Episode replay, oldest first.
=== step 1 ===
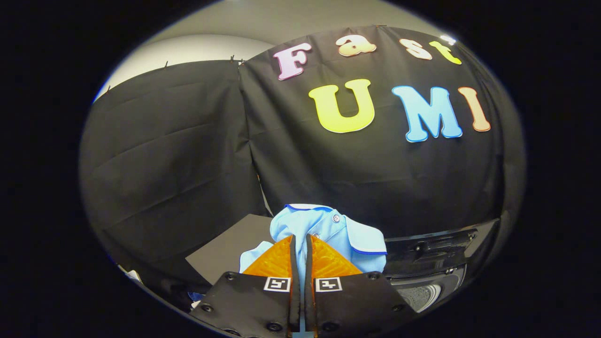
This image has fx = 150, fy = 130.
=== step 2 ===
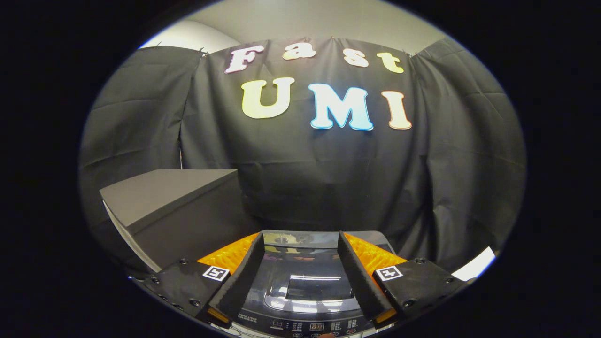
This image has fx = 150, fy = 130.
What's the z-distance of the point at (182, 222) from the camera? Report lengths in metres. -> 0.177 metres.
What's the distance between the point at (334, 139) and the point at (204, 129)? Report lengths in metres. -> Estimated: 0.809 metres.
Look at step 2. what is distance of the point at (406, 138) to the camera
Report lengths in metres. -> The camera is 0.733 metres from the point at (406, 138).
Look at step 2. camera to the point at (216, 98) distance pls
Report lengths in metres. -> The point at (216, 98) sits about 0.759 metres away.
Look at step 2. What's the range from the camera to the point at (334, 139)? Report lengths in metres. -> 0.772 metres, roughly.
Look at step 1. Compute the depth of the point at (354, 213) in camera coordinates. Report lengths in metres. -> Around 0.827 metres.
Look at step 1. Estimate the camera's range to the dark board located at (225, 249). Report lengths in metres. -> It's about 0.327 metres away.
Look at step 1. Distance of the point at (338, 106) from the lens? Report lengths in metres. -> 0.701 metres, roughly.
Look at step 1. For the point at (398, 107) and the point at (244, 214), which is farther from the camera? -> I think the point at (244, 214).
